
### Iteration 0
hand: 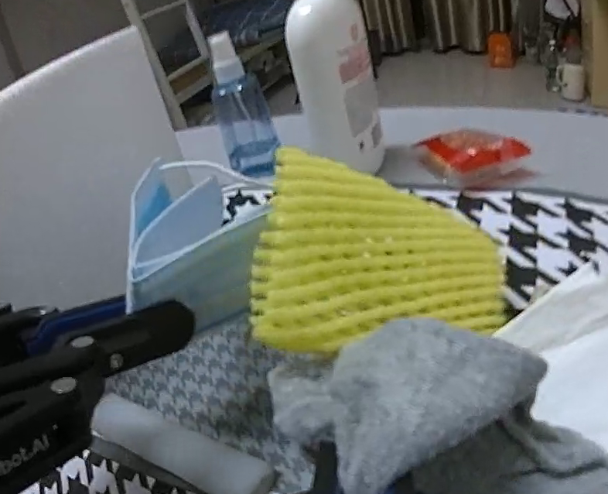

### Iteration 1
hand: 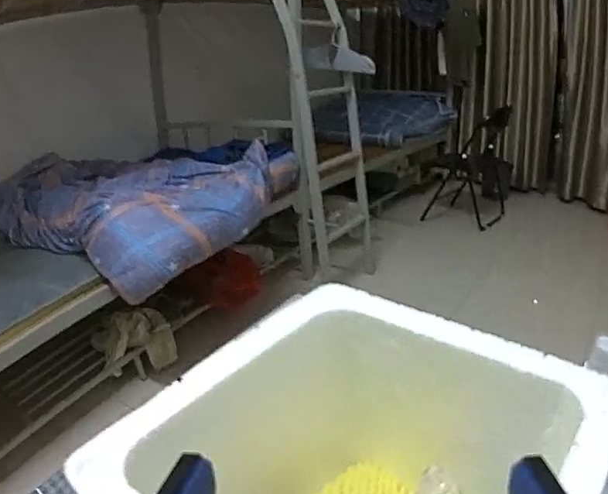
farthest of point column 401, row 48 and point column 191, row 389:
Point column 401, row 48.
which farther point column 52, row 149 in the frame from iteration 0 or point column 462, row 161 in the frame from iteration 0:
Point column 462, row 161 in the frame from iteration 0.
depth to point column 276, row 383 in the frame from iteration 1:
224 millimeters.
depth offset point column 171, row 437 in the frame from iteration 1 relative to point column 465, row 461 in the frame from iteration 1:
-42 millimeters.
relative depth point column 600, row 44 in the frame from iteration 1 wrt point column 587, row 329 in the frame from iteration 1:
1014 millimeters.
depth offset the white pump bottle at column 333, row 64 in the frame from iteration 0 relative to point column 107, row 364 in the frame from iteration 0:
152 millimeters.
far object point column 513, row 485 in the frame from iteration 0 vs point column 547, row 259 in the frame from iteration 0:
Point column 547, row 259 in the frame from iteration 0.
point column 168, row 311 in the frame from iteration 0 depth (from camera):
159 millimeters.
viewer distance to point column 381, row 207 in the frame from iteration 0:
174 millimeters.
